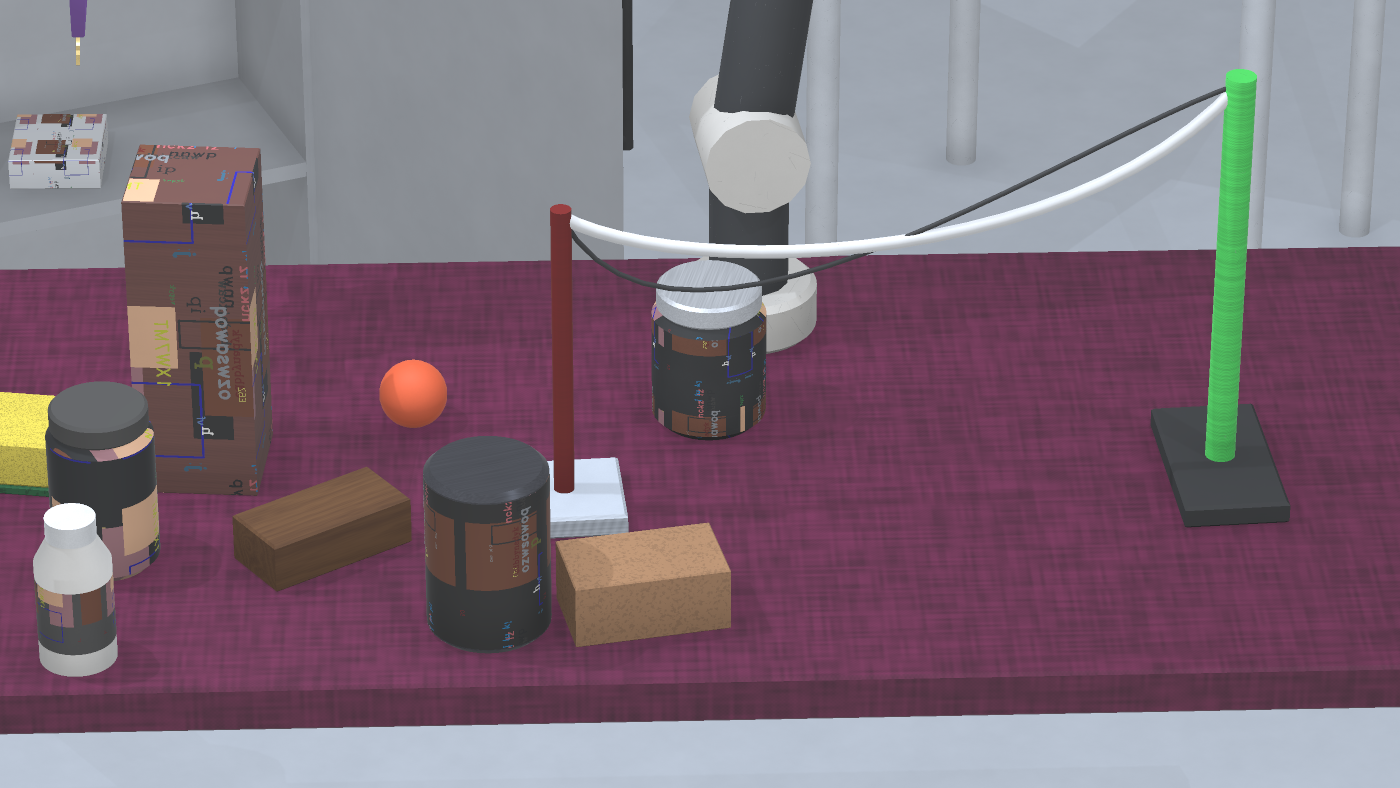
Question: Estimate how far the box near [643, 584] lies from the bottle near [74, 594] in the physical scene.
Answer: 33 cm

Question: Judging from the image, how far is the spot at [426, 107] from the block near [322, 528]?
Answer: 126 cm

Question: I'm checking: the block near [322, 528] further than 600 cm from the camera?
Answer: no

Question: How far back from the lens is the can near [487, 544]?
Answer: 323 cm

